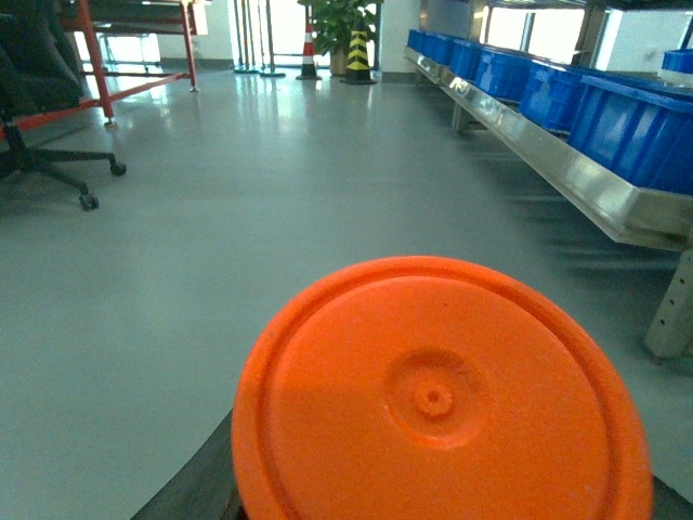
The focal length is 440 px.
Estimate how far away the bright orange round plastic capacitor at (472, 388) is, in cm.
6.7
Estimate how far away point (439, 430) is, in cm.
6.7
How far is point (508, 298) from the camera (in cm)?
6.9
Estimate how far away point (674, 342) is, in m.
0.902
